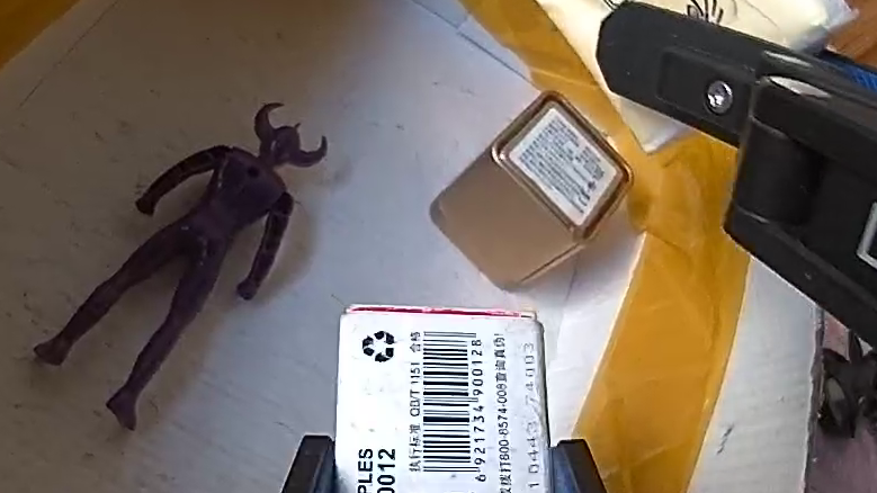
**Question:** Edge to edge, how wide is the small gold tin located at column 552, row 179, in m?
**Answer:** It measures about 0.045 metres.

**Question:** Before I go further, how long is the small gold tin located at column 552, row 179, in m?
**Answer:** Around 0.067 metres, longest side.

